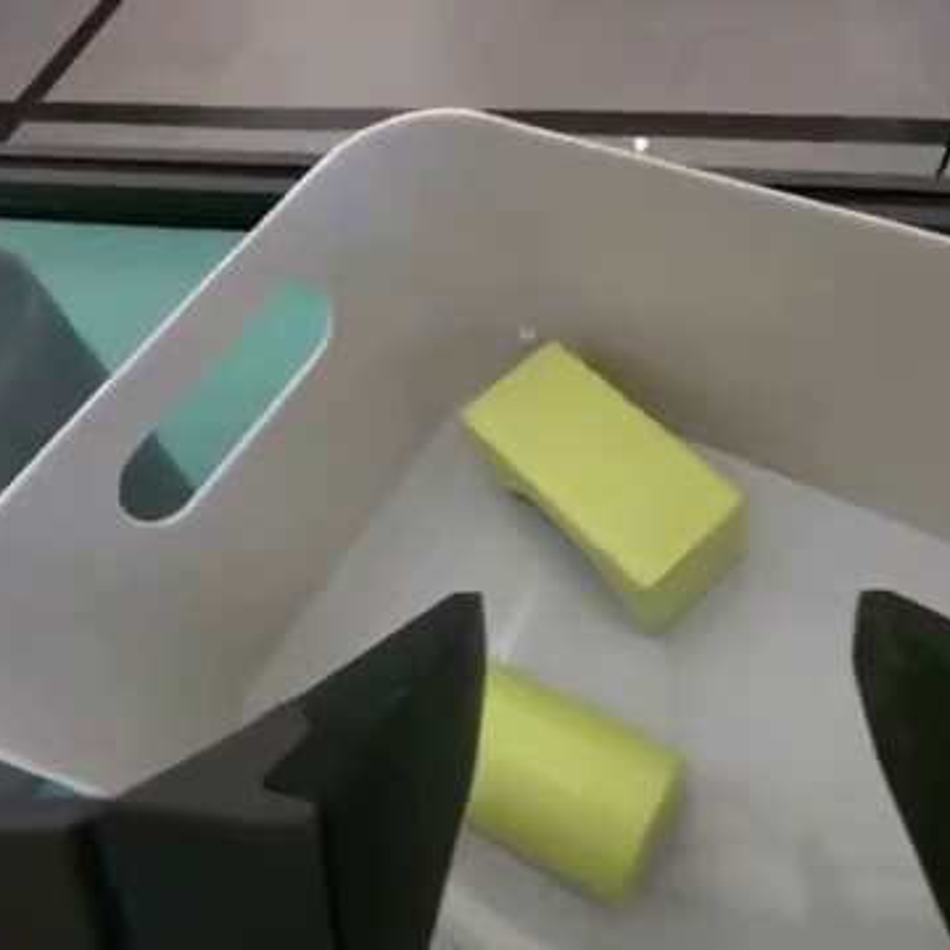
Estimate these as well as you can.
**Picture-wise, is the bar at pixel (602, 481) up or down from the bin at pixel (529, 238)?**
Down.

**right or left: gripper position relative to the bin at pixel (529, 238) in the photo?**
Right.

